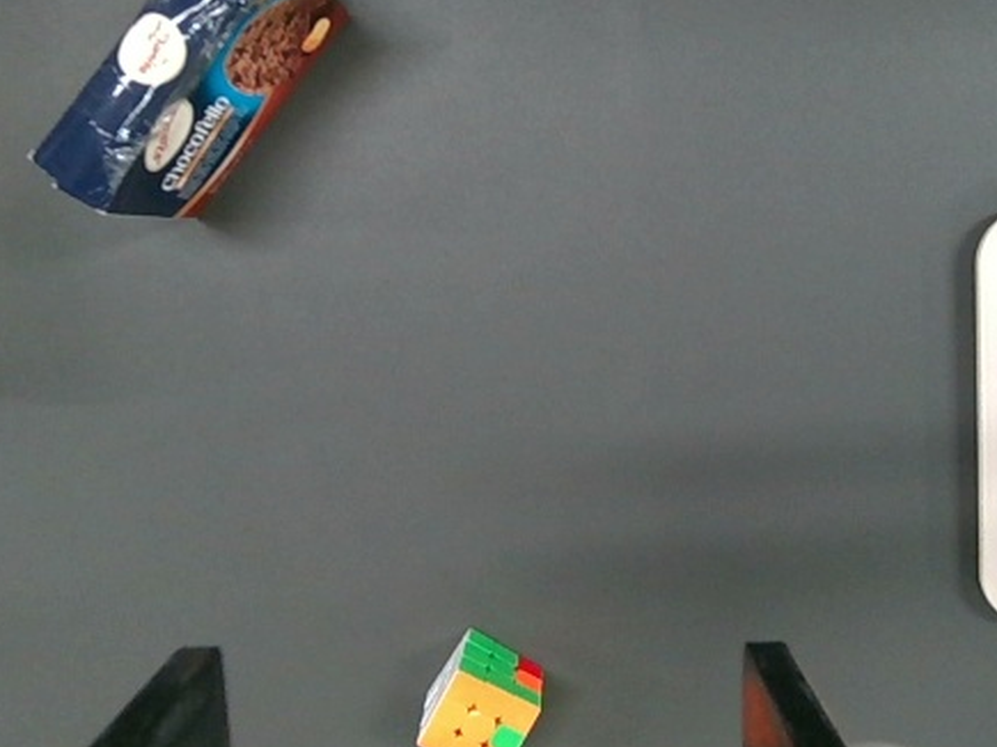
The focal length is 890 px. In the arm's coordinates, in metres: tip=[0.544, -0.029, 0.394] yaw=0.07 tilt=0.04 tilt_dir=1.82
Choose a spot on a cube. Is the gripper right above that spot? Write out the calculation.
Cube: at (480, 704)
Spot straight below the gripper: (524, 368)
Gap right in the picture ≈ -0.028 m
Gap up in the picture ≈ -0.193 m
Picture right, in the arm's axes = (cos(yaw), sin(yaw)) = (cos(0.07), sin(0.07)) = (0.998, 0.070)
Picture up, in the arm's axes = (-sin(yaw), cos(yaw)) = (-0.070, 0.998)
Move = gap right × picture right + gap up × picture up = -0.028 × (0.998, 0.070) + (-0.193) × (-0.070, 0.998) = (-0.014, -0.195) m
Goal = tip + move = (0.544, -0.029) + (-0.014, -0.195) = (0.530, -0.224) m
Distance to move = √((-0.014)² + (-0.195)²) = 0.196 m
Lined up (within 0.02 m)? 0.196 ≥ 0.02, so no
